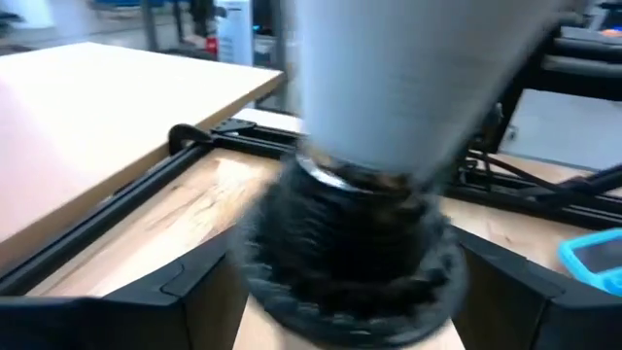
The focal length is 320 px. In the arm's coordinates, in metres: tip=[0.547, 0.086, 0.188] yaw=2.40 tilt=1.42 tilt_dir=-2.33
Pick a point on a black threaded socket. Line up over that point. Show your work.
Black threaded socket: at (351, 242)
Going straight down, the gripper lands: below the picture
Offset right in the picture ≈ -0.005 m
Offset up in the picture ≈ -0.042 m (measured in the arm's xy plane; from this camera angle, the point appears above the landing spot)
Picture right, in the arm's axes = (cos(yaw), sin(yaw)) = (cos(2.40), sin(2.40)) = (-0.737, 0.675)
Picture up, in the arm's axes = (-sin(yaw), cos(yaw)) = (-0.675, -0.737)
Move = offset right * picture right + offset up * picture up = -0.005 * (-0.737, 0.675) + (-0.042) * (-0.675, -0.737) = (0.032, 0.028) m
Goal = tip + move = (0.547, 0.086) + (0.032, 0.028) = (0.579, 0.114) m
Length of the move = sqrt(0.032^2 + 0.028^2) = 0.043 m
Lined up to begin with (within 0.02 m)? 0.043 >= 0.02, so no
